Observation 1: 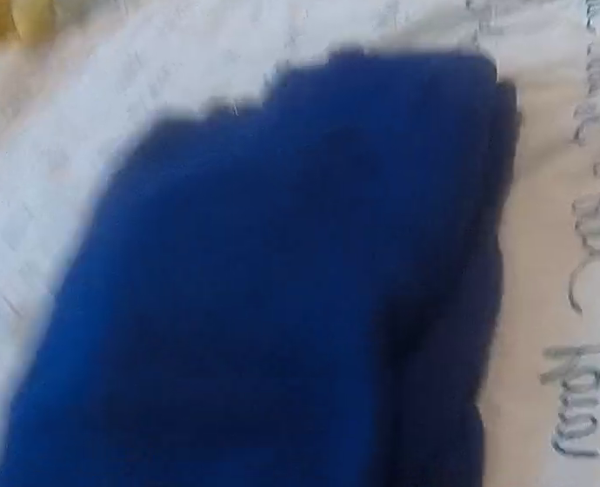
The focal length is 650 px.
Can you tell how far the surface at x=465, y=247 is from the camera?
211 millimeters
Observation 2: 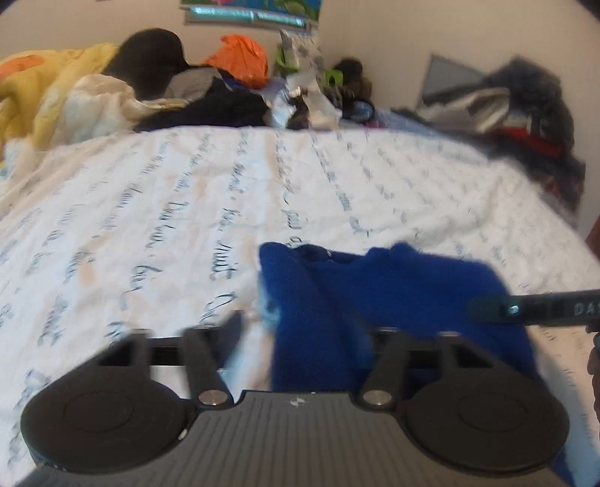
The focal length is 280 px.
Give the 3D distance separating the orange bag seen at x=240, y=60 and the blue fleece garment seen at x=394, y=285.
1352 millimeters
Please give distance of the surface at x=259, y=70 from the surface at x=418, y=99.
1592 millimeters
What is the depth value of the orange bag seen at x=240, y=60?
1092 millimeters
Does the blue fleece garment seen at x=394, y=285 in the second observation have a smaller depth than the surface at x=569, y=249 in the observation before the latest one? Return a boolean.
true
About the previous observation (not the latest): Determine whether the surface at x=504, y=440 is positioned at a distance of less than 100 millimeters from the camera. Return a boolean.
false
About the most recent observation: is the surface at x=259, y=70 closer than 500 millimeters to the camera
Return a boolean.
false
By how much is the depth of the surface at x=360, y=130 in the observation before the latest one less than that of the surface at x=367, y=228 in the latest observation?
62 millimeters
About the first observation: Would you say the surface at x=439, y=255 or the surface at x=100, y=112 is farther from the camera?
the surface at x=100, y=112
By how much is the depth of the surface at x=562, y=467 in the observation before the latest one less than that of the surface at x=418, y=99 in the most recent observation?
1850 millimeters
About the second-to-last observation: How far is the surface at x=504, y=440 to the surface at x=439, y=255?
61 millimeters
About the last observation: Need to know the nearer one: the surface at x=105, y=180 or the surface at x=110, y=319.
the surface at x=110, y=319
